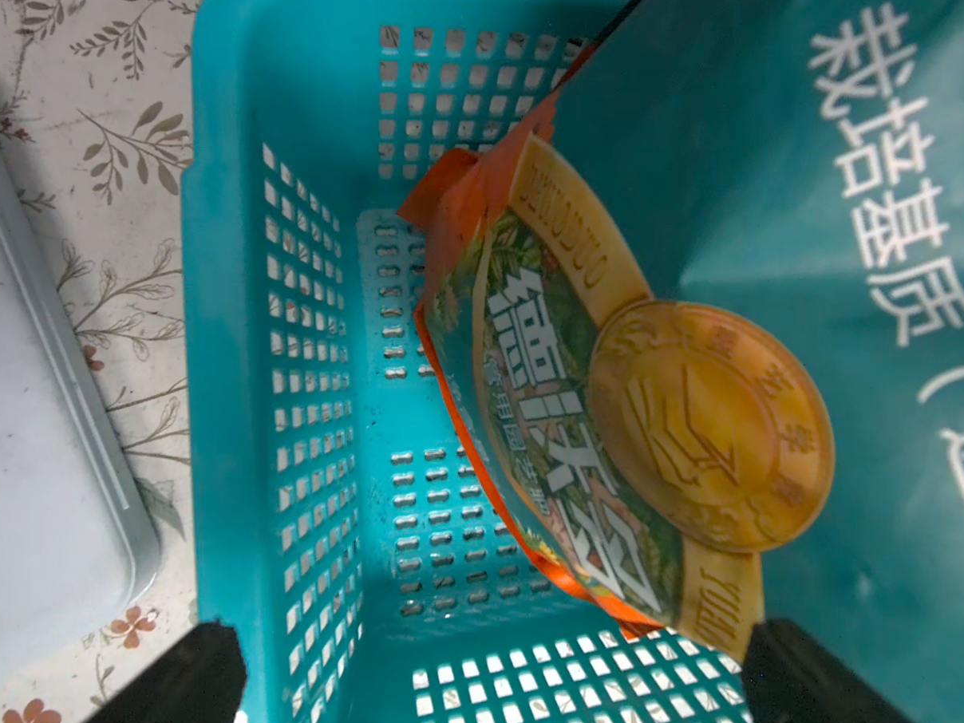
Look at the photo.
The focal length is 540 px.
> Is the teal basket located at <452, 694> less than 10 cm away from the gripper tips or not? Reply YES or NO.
NO
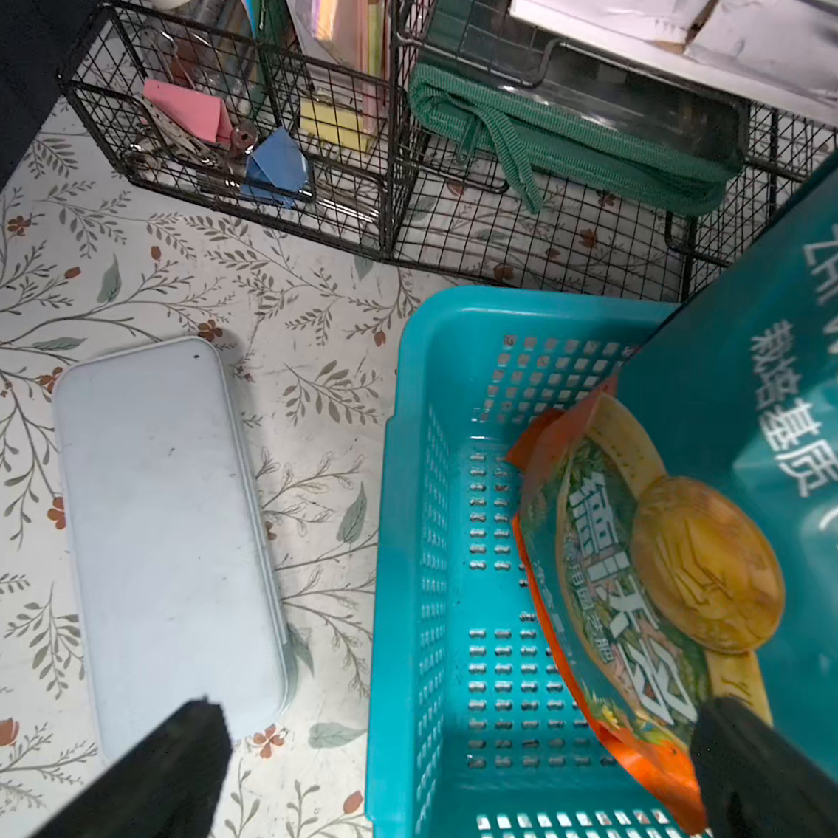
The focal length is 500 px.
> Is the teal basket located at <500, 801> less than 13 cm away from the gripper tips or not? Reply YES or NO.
NO
